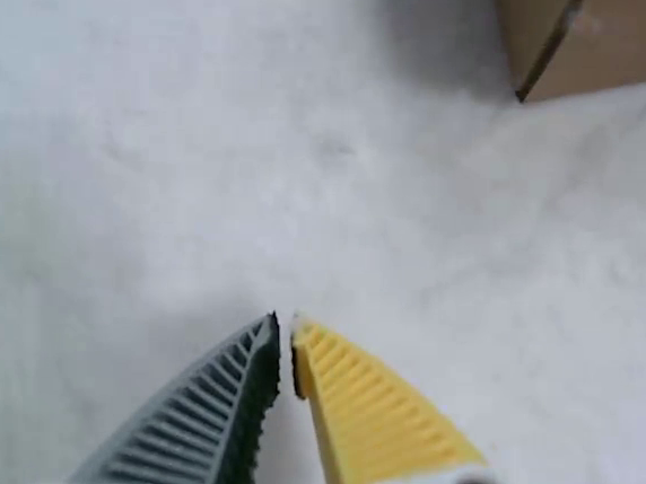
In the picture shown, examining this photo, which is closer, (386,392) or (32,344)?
(386,392)

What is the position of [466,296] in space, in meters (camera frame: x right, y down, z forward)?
(0.046, 0.017, 0.163)

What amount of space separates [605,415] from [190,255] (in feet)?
0.456

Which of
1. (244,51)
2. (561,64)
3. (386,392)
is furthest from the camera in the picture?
(244,51)

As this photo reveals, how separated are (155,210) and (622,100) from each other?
0.519 feet

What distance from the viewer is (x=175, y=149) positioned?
0.599 feet

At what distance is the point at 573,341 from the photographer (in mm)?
156

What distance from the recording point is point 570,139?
16.3cm

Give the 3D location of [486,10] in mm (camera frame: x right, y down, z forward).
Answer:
(54, -77, 171)

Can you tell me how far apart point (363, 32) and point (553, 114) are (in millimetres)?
69

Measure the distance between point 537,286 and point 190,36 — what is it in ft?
0.481

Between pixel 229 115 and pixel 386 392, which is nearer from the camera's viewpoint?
pixel 386 392

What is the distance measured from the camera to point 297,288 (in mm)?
171

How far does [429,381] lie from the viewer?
0.160 meters

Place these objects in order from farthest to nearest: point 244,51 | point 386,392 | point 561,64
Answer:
point 244,51 → point 561,64 → point 386,392

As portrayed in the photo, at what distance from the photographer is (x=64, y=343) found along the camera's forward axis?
18.1 centimetres

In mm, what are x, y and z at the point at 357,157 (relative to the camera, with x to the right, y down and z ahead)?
(12, -29, 173)

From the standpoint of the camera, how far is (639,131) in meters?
0.160

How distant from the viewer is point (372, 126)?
17.3cm

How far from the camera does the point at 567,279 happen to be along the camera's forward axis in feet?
0.518

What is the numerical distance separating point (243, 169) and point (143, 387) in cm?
8.2

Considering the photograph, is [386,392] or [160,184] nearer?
[386,392]

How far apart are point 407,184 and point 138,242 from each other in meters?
0.096
